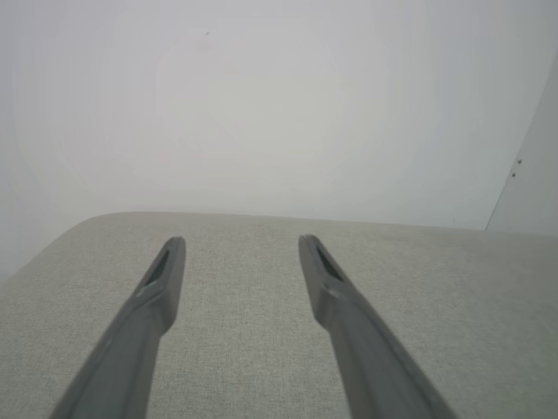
The photo places the point at (394, 124) at a depth of 731 millimetres.
The distance from the camera to the point at (42, 78) is 562 millimetres.
Looking at the point at (461, 382) and the point at (377, 127), the camera sits closer to the point at (461, 382).
Between the point at (394, 124) and the point at (333, 218), the distance is 279 millimetres.
The direct distance between the point at (42, 78) and the point at (403, 290) works out to 807 millimetres.
The distance from the camera to the point at (333, 218) is 816 millimetres.
The point at (403, 290) and the point at (178, 201) differ in depth, and the closer of them is the point at (403, 290).
